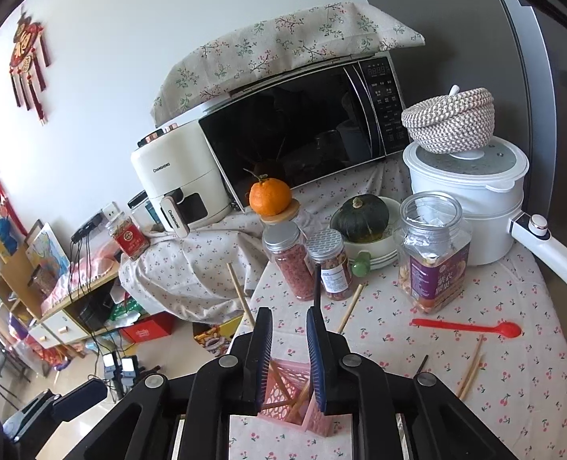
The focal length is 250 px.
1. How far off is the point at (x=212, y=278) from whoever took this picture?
approximately 68.0 centimeters
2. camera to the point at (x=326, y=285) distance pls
approximately 39.5 centimeters
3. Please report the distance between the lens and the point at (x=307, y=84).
approximately 44.8 centimeters
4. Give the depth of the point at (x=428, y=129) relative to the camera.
approximately 31.6 centimeters
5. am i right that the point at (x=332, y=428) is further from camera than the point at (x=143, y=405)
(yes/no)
yes
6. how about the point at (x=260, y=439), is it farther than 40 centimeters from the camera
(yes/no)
no
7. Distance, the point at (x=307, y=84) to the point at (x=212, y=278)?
approximately 56.1 centimeters
